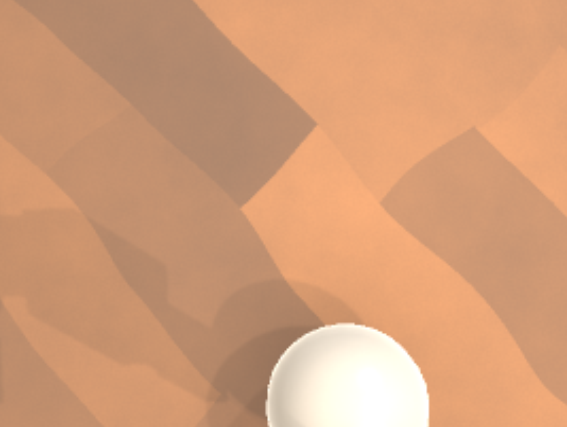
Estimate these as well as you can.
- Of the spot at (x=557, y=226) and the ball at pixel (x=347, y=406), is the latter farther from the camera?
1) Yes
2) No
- 2
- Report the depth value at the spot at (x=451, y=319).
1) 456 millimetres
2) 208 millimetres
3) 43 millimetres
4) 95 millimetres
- 2
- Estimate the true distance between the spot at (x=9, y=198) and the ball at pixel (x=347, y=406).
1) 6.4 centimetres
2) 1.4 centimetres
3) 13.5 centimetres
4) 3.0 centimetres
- 3
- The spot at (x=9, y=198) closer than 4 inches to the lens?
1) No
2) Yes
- 1
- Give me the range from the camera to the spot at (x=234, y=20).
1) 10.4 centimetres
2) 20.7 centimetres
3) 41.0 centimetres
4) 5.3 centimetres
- 2
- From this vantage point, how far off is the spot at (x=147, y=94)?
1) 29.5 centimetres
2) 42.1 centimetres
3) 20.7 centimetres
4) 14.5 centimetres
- 3
